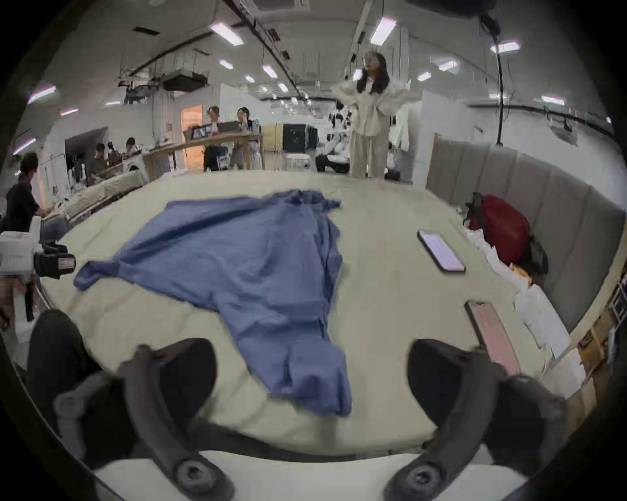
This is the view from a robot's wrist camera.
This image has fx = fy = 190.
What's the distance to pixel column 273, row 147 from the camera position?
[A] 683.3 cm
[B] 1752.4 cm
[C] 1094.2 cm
A
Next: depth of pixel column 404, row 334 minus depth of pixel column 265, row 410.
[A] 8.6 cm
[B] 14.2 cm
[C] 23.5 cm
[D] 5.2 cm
A
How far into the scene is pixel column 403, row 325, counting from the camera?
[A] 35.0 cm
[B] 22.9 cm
B
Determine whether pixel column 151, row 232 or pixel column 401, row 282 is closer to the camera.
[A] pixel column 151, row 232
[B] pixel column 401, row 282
B
